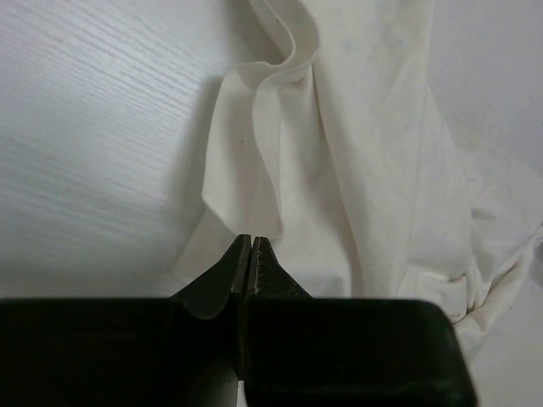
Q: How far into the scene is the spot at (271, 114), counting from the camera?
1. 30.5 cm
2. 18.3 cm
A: 2
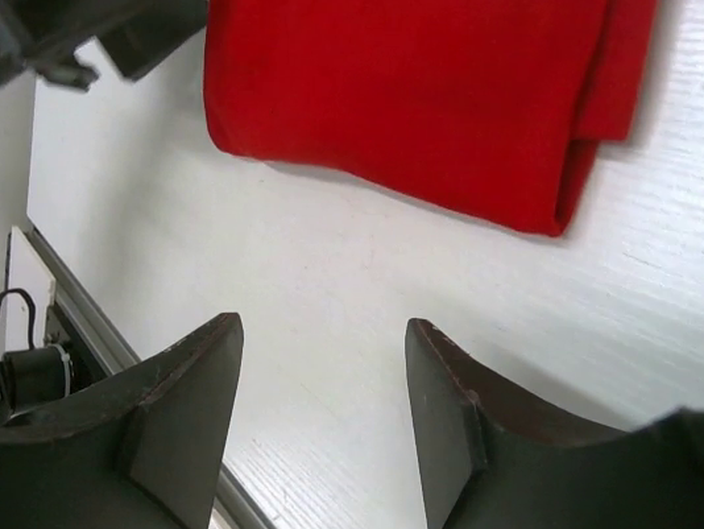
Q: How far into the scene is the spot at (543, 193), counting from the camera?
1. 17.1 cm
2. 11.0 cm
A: 1
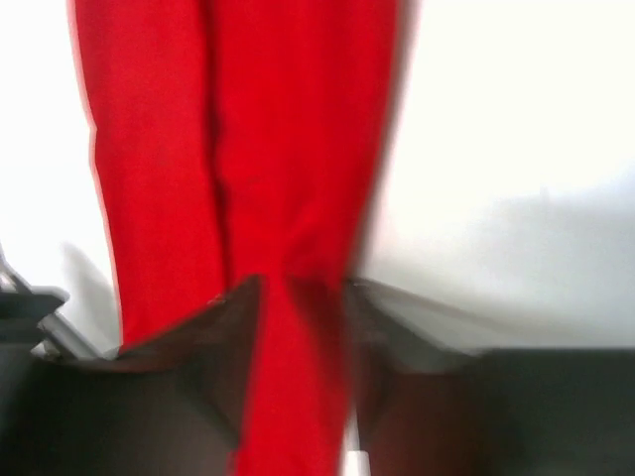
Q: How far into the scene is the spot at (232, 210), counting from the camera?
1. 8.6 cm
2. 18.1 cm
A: 2
